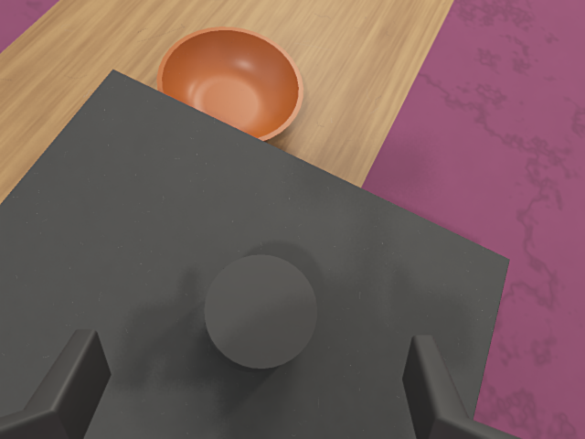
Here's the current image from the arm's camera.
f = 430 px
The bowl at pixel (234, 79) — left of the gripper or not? yes
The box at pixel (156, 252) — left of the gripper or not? yes
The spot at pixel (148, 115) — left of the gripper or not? yes
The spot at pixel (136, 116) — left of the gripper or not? yes
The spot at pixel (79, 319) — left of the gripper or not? yes
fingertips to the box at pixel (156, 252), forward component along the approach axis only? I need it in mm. 72
